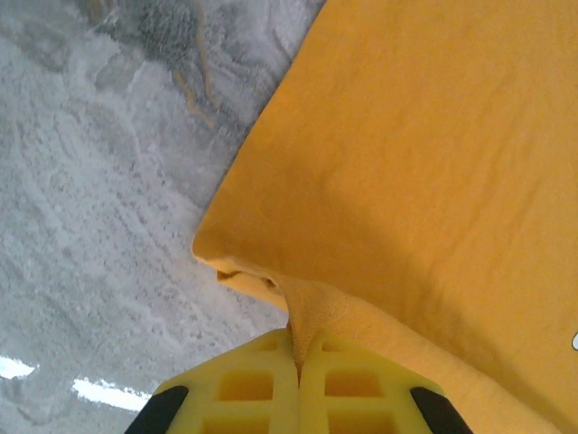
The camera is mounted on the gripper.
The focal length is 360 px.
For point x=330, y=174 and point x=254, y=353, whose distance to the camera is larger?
The more distant is point x=330, y=174.

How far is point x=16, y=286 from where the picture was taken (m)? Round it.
I'd estimate 0.14m.

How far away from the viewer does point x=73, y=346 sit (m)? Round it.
0.15m from the camera.

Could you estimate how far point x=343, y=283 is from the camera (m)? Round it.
It's 0.20m away.

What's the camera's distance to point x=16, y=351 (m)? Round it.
The camera is 0.14m from point x=16, y=351.

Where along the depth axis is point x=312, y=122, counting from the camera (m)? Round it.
The depth is 0.19m.

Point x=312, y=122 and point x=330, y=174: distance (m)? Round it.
Looks like 0.03m.

